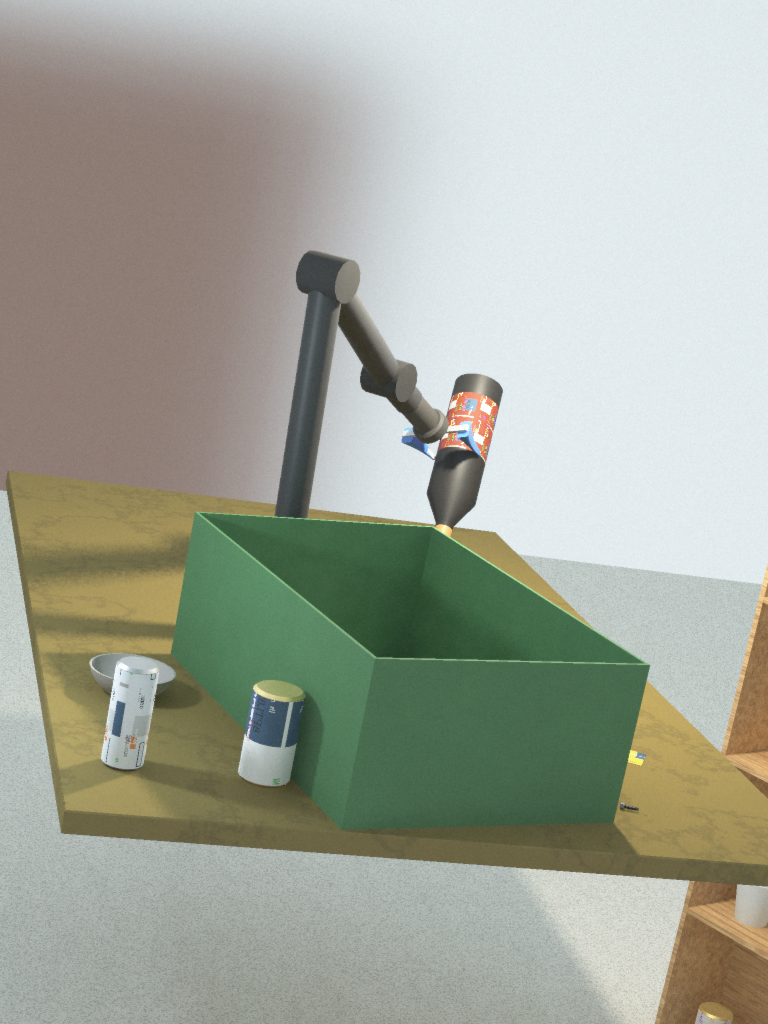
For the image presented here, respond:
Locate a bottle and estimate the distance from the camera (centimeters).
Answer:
(457,456), 324.0 centimeters

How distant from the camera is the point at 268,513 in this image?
3703 millimetres

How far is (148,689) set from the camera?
7.494 ft

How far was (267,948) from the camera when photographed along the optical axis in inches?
148.14

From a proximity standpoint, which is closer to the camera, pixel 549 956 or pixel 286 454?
pixel 286 454

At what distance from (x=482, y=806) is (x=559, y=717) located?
0.148 metres

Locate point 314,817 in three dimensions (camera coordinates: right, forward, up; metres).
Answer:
(-0.085, 2.279, -0.372)

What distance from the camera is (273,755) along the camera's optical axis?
2.327m

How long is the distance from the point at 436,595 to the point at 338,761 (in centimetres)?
64.3

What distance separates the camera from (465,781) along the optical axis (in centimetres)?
232.0

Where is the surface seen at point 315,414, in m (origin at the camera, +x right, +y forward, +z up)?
(-0.103, 2.811, 0.146)

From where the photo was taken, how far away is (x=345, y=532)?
283.5 centimetres

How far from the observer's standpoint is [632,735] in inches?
95.22

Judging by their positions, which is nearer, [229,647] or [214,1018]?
[229,647]

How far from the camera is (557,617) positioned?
8.472ft

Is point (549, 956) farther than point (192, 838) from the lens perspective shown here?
Yes

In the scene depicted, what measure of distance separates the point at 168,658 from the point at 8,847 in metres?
1.420

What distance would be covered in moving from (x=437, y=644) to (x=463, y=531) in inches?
39.98
